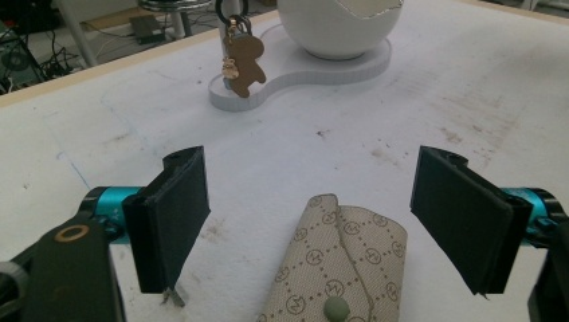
Question: Is the spot at pixel (97, 136) farther from the camera than the spot at pixel (376, 59)?
Answer: no

Question: Camera-to-spot at pixel (247, 65) range?
Answer: It's roughly 25.1 cm from the lens.

Question: camera distance: the spot at pixel (494, 63) less than the spot at pixel (63, 154)?
Answer: no

Question: Now find how far the spot at pixel (63, 154) is from the spot at pixel (376, 59).
Answer: ~32.7 cm

Question: Depth of the spot at pixel (317, 22) from the viewer?
Answer: Its depth is about 28.4 cm.

Question: Looking at this photo, what's the depth of the spot at pixel (381, 267)?
Answer: About 14.5 cm from the camera.

